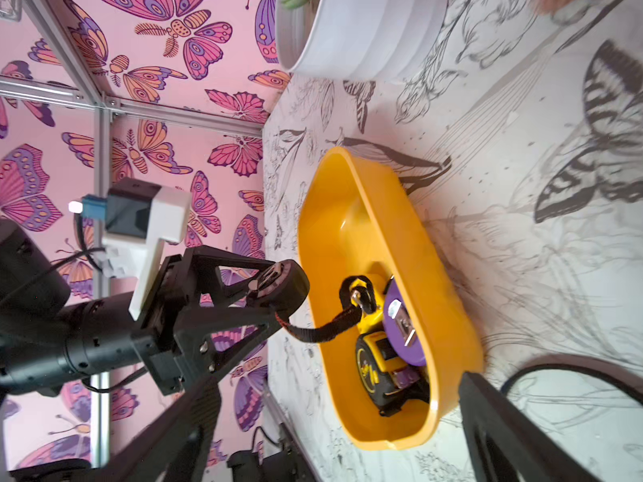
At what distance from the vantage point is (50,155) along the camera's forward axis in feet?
2.23

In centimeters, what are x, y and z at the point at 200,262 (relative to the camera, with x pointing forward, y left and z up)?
(25.1, 10.7, -1.8)

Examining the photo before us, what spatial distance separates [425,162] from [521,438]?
215 mm

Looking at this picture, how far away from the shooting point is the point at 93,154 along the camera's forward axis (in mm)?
711

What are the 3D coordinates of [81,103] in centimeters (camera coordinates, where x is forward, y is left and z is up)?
(68.5, 57.4, 30.9)

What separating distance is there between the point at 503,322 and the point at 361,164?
160mm

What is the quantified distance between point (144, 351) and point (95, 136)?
0.74 metres

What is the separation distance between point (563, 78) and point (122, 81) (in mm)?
825

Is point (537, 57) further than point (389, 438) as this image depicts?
No

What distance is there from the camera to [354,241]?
0.35 metres

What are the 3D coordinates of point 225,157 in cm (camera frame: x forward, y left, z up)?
(84.2, 28.8, 23.8)

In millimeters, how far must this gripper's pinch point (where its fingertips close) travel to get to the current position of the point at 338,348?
218

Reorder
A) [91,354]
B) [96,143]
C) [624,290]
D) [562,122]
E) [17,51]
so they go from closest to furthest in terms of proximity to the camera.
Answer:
[624,290] < [562,122] < [91,354] < [17,51] < [96,143]

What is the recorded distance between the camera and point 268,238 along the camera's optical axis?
76.2 centimetres

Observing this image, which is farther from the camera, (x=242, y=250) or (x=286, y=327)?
(x=242, y=250)

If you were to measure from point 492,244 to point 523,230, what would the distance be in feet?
0.07

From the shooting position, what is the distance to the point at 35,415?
0.66 metres

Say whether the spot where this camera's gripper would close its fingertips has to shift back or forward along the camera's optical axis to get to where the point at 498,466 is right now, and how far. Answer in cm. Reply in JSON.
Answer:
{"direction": "back", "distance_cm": 1.9}

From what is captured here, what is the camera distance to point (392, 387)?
0.23m

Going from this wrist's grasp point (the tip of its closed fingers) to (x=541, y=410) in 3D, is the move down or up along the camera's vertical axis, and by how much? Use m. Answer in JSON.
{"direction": "down", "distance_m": 0.049}

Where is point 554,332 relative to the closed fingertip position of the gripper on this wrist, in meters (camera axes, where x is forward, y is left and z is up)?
(0.057, -0.132, -0.002)

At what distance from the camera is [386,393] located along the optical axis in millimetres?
238

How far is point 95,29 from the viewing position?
51.0cm

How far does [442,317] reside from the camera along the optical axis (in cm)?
17.9

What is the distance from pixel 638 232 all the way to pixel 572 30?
0.11m

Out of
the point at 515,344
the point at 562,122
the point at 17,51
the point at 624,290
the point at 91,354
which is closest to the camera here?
the point at 624,290
